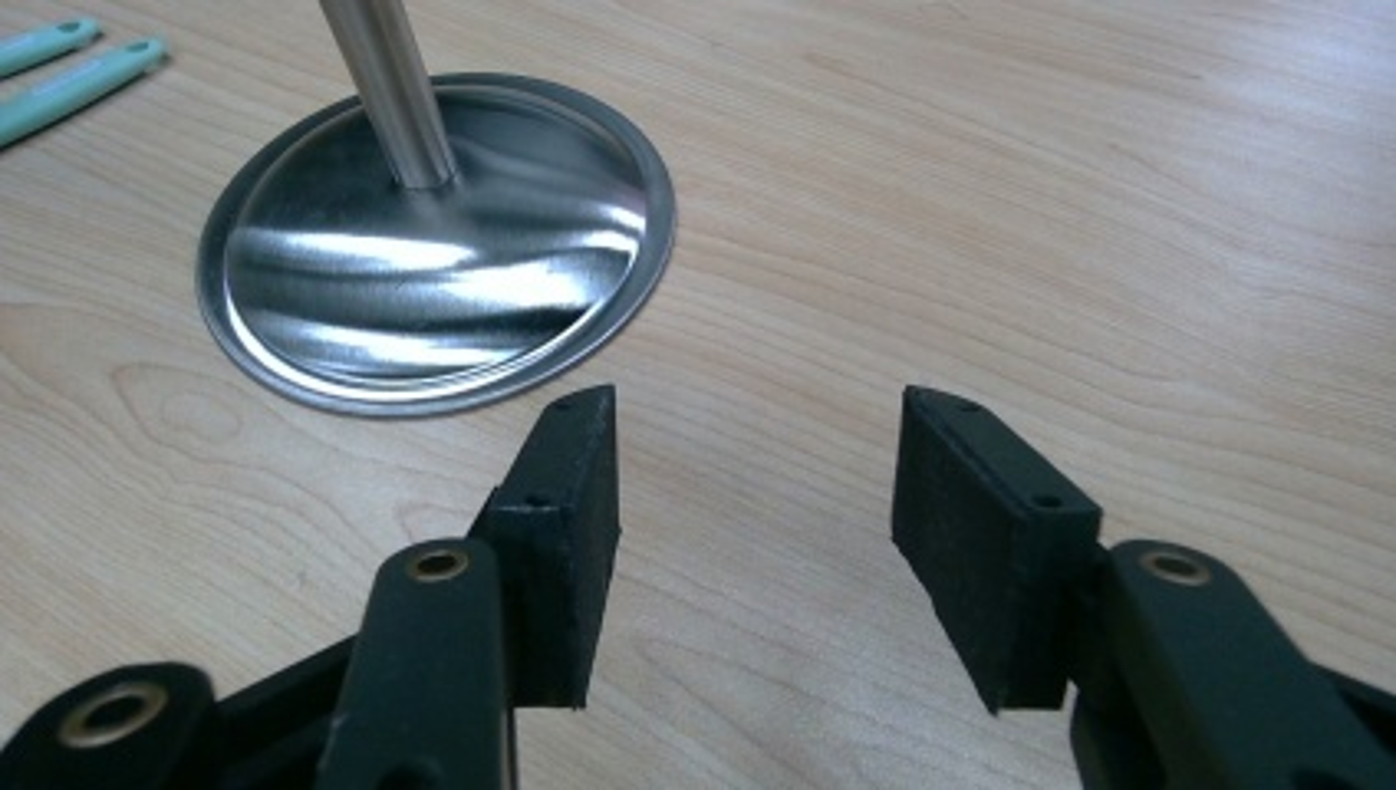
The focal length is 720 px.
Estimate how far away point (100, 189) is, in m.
0.24
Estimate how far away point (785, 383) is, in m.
0.20
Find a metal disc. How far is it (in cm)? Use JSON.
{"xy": [400, 304], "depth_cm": 20.5}
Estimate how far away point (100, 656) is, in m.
0.16
